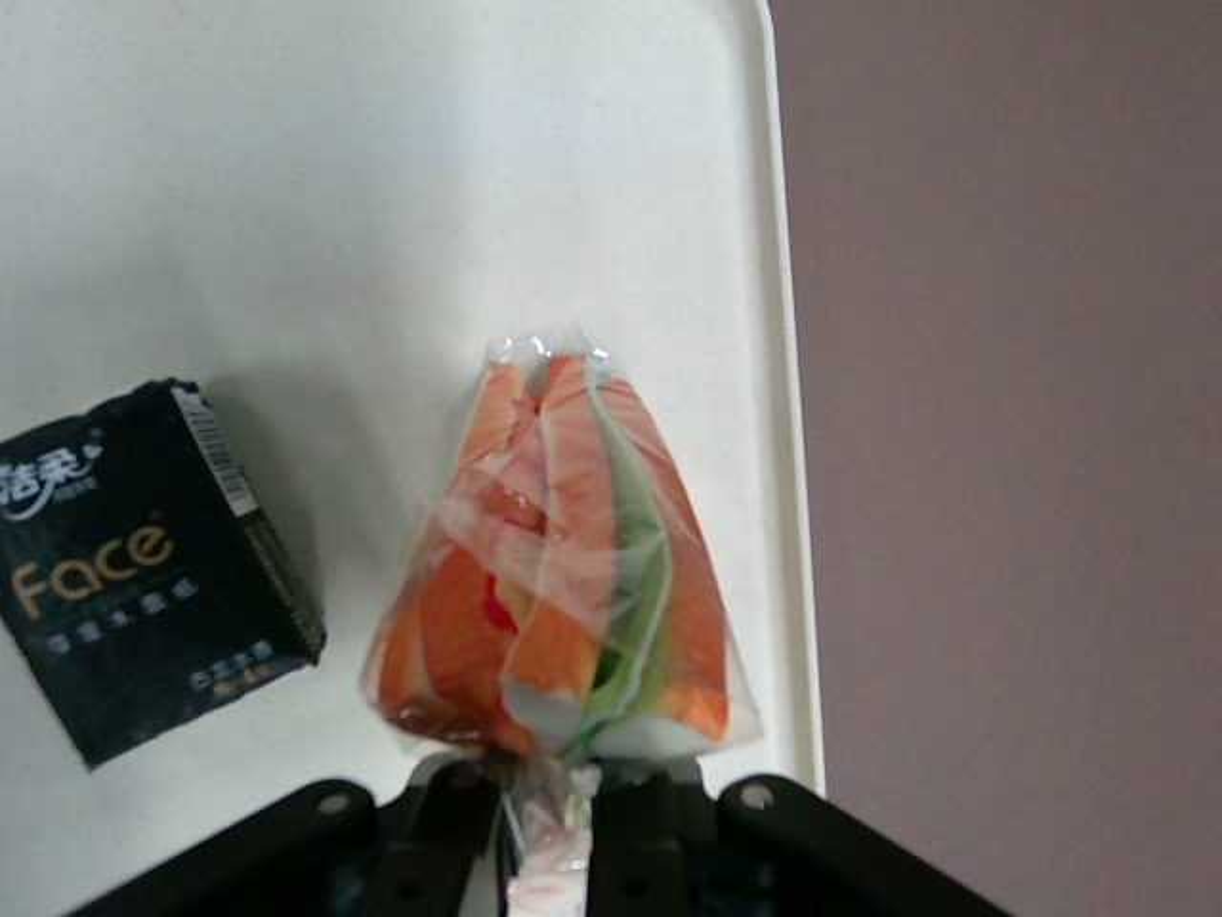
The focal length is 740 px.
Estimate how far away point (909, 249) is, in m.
0.232
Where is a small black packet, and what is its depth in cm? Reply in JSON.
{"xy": [155, 600], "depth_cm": 16.1}
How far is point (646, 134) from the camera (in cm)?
20.9
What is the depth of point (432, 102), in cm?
19.6
